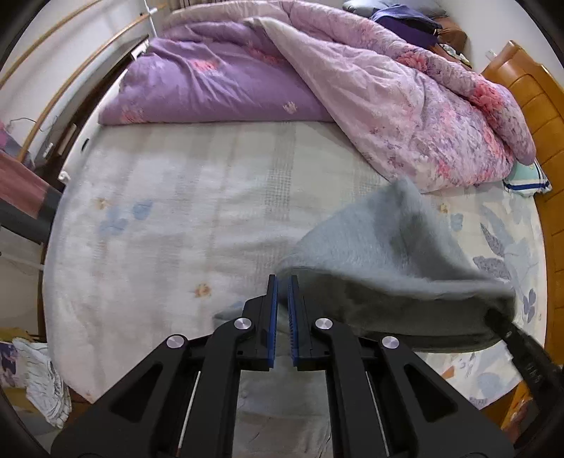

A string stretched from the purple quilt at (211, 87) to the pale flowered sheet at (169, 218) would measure 0.377 m.
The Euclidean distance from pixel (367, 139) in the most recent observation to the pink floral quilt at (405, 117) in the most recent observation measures 0.126 m.
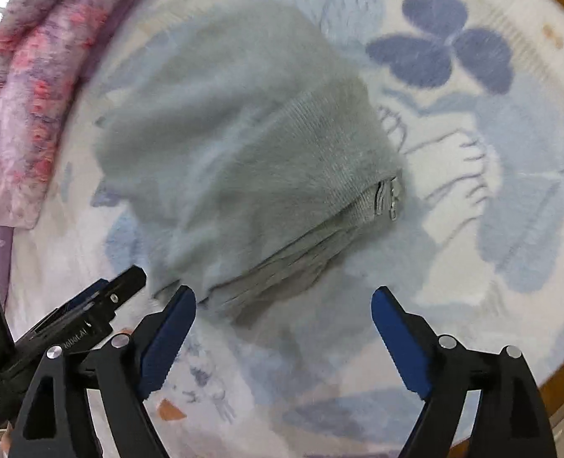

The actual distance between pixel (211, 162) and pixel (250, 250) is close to 0.070 m.
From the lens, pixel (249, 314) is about 0.237 m away.
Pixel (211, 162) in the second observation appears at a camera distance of 0.178 m.
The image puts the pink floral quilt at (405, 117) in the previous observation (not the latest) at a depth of 0.417 m.
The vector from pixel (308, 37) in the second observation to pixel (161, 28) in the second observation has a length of 0.324 m.
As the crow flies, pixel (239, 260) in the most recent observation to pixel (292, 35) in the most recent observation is 0.173 m.
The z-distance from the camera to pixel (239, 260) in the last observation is 0.193 m.
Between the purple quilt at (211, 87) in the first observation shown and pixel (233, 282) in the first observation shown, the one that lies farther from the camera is the purple quilt at (211, 87) in the first observation shown.
